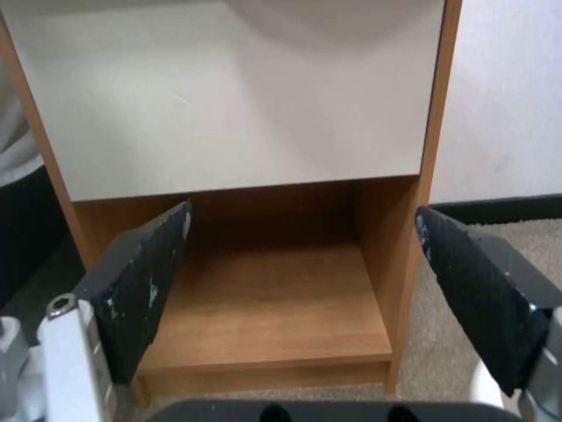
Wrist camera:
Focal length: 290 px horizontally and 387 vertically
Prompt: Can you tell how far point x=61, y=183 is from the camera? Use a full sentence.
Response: The distance between the camera and point x=61, y=183 comes out to 28.2 centimetres.

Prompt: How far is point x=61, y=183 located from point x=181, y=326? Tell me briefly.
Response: The Euclidean distance from point x=61, y=183 to point x=181, y=326 measures 23.4 centimetres.

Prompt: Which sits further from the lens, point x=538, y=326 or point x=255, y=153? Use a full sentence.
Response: Of point x=255, y=153 and point x=538, y=326, the more remote from the camera is point x=255, y=153.

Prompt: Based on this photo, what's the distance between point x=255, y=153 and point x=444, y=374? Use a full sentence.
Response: The actual distance between point x=255, y=153 and point x=444, y=374 is close to 39.9 centimetres.

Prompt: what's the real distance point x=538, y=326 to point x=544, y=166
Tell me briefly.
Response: From point x=538, y=326 to point x=544, y=166 it is 76.4 centimetres.

